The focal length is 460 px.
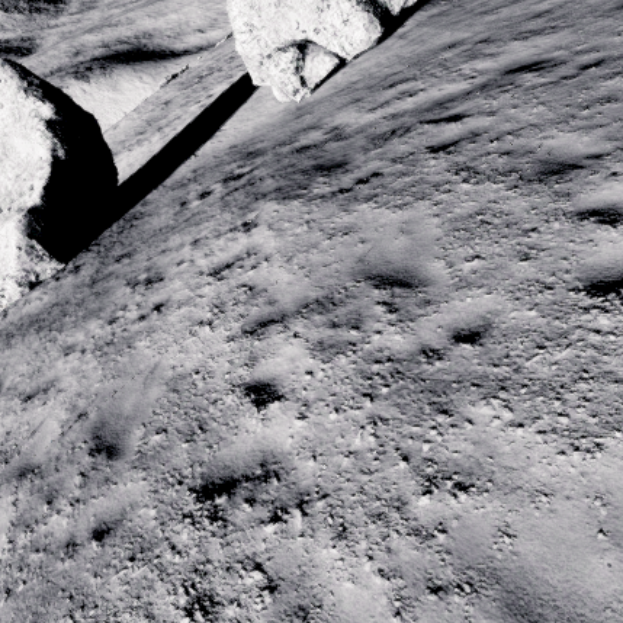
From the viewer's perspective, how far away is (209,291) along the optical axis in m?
7.69

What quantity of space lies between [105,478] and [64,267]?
38.5 ft

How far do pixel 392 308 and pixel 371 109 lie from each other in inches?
293

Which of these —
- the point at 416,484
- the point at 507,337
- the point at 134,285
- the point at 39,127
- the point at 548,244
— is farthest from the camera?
the point at 39,127

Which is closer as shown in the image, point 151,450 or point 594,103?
point 151,450

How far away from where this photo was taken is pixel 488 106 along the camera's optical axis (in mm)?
7475

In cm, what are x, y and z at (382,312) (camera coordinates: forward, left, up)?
(508, -81, 0)

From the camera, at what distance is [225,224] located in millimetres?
9428

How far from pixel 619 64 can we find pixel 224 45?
151 feet

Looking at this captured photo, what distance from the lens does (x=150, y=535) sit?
15.4 feet

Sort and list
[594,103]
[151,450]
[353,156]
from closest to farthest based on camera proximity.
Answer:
[151,450], [594,103], [353,156]

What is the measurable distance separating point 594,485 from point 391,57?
46.2 feet

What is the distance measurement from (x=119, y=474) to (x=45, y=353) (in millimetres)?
5691

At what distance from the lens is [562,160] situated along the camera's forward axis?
5466 millimetres

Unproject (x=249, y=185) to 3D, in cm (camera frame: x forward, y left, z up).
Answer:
(1090, 137, 295)

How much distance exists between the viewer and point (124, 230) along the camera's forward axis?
1533 centimetres

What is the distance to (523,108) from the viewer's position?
689 centimetres

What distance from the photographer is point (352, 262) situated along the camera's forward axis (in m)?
6.05

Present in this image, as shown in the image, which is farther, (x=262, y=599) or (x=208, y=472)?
(x=208, y=472)

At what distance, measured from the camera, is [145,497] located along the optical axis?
5.12 metres

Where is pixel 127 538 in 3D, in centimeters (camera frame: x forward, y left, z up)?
(484, 172, -215)

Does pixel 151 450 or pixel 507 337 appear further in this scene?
pixel 151 450

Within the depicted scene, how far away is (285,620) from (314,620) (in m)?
0.24
